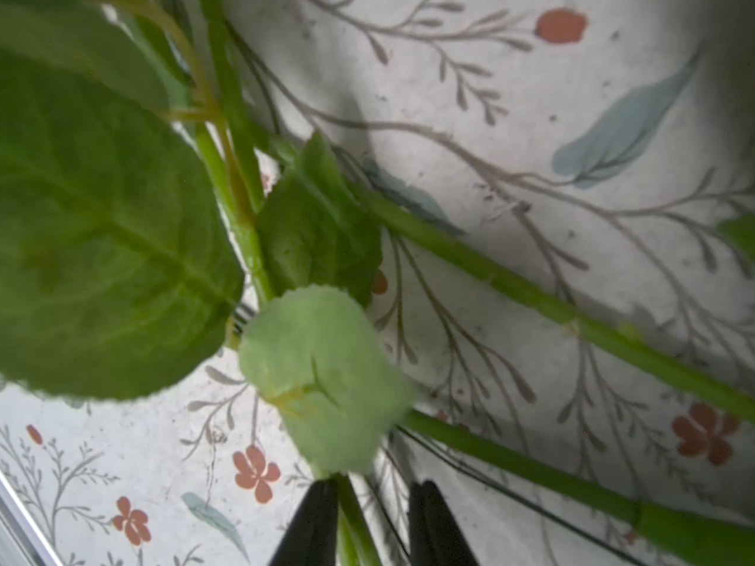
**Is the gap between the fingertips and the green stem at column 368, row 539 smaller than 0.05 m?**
Yes.

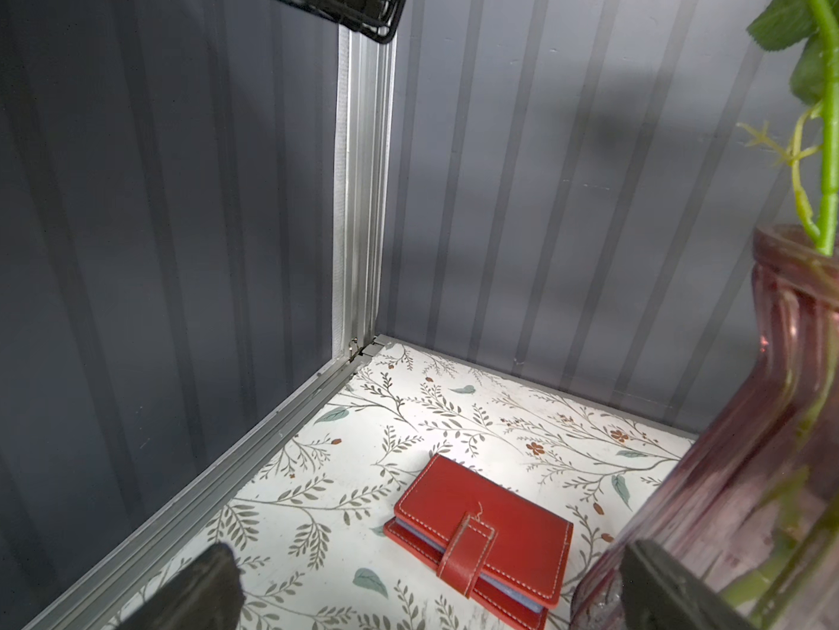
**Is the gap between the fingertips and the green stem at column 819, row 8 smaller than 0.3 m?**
Yes.

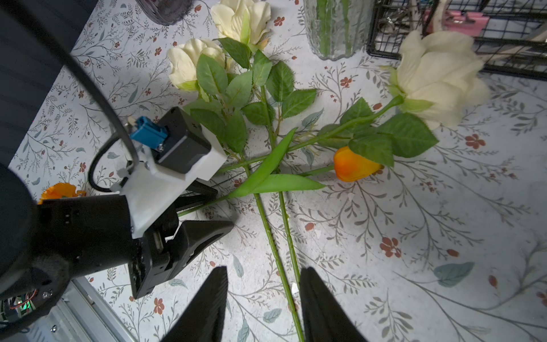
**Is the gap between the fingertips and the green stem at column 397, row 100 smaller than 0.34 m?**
Yes.

